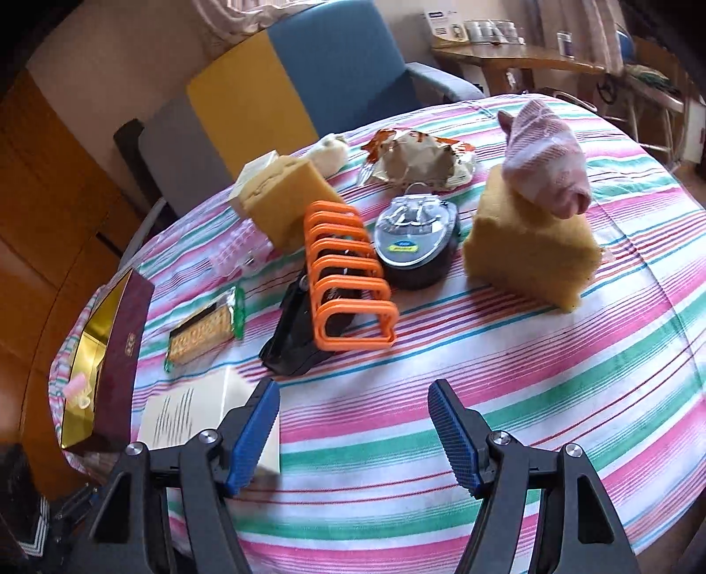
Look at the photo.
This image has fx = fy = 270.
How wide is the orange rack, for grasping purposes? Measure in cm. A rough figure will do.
5 cm
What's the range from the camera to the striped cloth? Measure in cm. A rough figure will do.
12 cm
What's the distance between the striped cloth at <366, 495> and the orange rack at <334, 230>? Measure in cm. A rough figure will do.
17 cm
